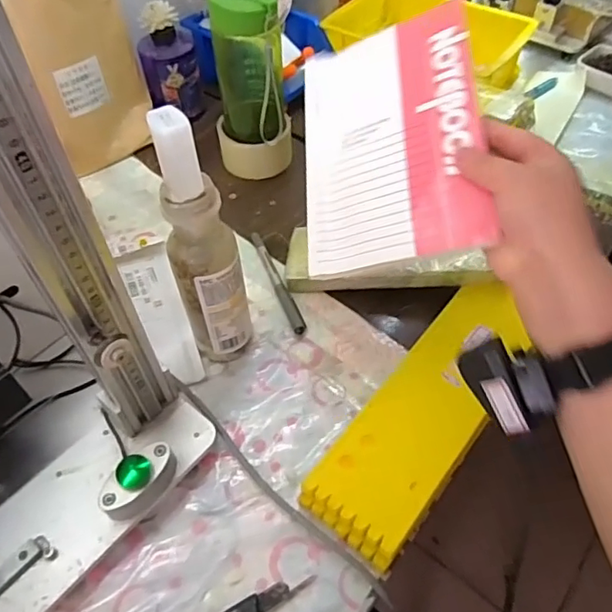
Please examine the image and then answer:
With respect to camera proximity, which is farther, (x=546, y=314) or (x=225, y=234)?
(x=225, y=234)

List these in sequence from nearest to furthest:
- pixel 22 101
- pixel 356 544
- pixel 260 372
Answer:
1. pixel 22 101
2. pixel 356 544
3. pixel 260 372

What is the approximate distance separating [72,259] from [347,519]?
250mm

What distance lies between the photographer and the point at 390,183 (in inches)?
15.54

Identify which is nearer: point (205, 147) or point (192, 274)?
point (192, 274)

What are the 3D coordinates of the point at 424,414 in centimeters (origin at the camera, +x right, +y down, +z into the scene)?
(9.4, 8.6, 43.4)

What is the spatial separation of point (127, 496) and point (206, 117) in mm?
528

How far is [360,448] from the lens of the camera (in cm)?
42.4

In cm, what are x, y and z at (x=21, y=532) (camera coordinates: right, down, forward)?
(-20.1, 16.0, 39.2)

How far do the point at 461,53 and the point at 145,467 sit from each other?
1.223 ft

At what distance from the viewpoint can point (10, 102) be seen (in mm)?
227

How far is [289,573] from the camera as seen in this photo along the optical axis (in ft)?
1.30

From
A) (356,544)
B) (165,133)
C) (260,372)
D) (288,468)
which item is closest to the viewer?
(165,133)

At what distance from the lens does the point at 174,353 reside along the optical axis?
493mm

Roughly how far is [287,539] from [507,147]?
1.052 feet

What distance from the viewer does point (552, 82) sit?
732 mm

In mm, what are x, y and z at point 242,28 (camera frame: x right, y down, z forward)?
(-60, -265, 519)

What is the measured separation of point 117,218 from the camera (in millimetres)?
620

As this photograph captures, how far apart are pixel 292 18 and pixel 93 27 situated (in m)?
0.25

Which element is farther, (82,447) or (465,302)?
(465,302)

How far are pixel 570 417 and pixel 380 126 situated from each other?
0.808ft

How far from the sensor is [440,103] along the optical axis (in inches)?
15.46

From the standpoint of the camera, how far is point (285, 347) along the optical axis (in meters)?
0.50
